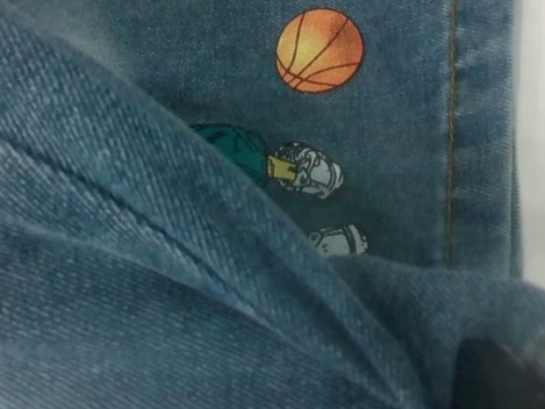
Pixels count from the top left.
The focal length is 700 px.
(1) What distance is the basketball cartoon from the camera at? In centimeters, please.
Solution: About 25.4 cm
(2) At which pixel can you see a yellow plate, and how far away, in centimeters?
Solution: I can't answer that: there isn't a yellow plate in the photo.
